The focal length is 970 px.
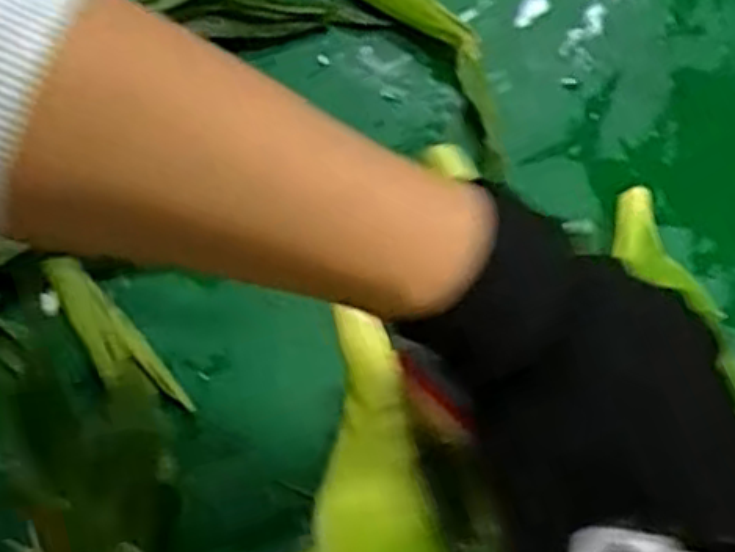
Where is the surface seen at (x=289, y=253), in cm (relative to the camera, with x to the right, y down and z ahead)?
(-2.0, -0.6, 25.9)

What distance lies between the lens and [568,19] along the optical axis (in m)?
0.580

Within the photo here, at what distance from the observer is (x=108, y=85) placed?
0.233 metres

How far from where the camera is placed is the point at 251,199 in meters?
0.247

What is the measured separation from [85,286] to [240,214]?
296 mm

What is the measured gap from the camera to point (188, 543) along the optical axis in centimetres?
48.4

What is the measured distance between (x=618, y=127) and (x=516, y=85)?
0.211 ft

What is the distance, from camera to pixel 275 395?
1.656 feet

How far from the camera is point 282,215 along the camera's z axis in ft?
0.822

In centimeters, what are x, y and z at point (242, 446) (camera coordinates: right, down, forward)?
(-6.2, 8.5, 50.1)

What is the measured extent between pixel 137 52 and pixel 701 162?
1.238ft

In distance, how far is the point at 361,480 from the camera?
0.378 m

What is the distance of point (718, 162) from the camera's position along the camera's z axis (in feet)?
1.731

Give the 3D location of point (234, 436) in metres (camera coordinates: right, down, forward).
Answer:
(-0.066, 0.080, 0.502)

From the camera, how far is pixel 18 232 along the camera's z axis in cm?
26.8

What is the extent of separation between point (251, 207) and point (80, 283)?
0.975 ft
